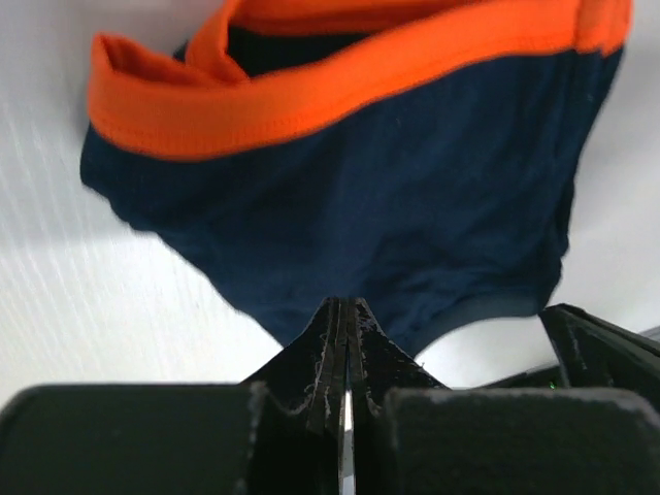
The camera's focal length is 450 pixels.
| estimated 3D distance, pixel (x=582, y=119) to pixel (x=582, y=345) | 117 millimetres |
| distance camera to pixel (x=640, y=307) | 449 millimetres |
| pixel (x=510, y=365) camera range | 431 millimetres |
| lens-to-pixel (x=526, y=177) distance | 205 millimetres |
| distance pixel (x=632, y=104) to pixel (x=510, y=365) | 287 millimetres |
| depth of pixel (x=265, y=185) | 158 millimetres |
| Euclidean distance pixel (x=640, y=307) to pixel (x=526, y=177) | 353 millimetres |
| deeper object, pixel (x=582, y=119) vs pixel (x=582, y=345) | pixel (x=582, y=345) |
